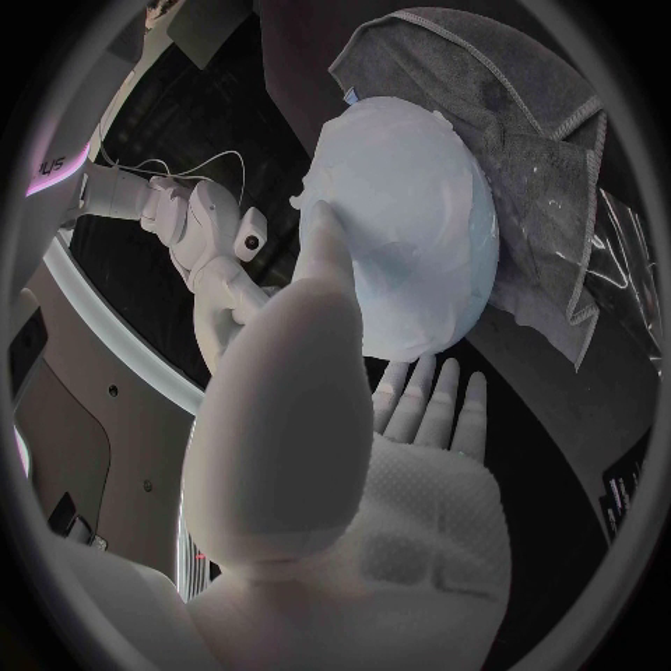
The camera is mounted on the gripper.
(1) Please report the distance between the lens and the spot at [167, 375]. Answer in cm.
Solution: 119.5
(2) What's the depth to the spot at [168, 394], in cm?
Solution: 112.9
